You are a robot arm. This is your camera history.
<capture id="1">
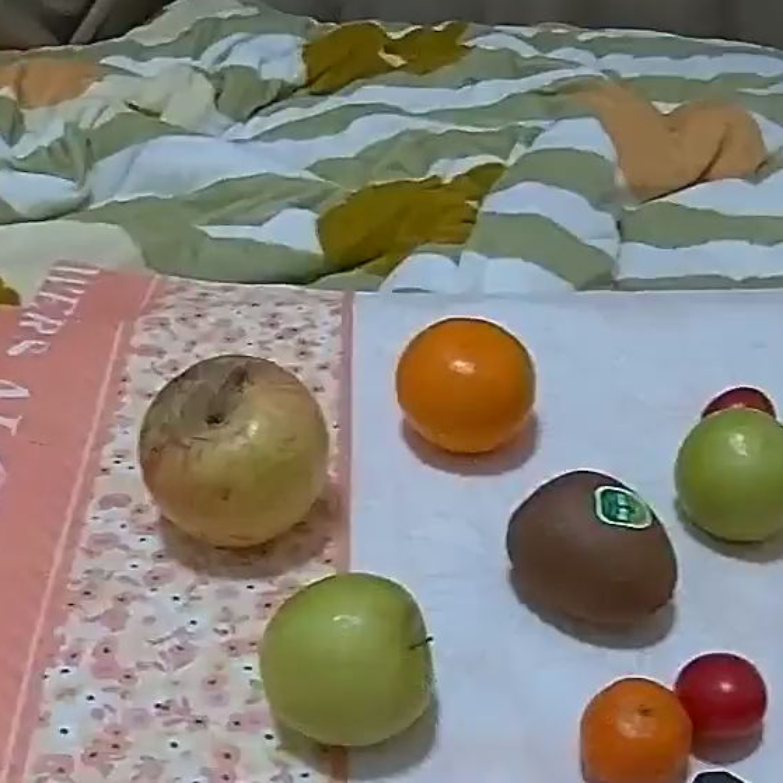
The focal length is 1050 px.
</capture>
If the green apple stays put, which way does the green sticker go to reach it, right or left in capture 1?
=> left
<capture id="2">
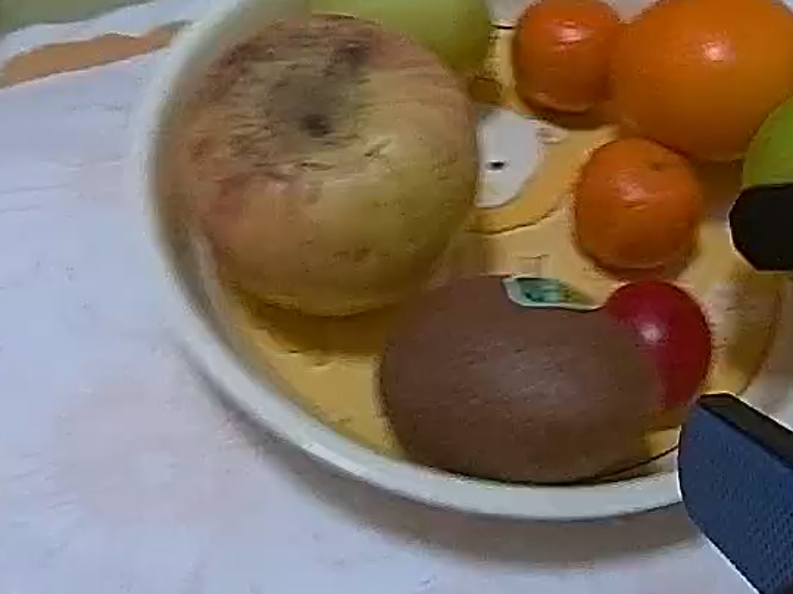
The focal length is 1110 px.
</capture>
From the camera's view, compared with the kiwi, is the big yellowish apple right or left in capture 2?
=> left
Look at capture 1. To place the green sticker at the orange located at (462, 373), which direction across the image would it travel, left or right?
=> left
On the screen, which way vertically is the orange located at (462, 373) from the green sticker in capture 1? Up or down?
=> up
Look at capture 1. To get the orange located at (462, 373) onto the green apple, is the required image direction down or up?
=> down
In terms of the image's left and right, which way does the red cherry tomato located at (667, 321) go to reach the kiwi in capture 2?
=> left
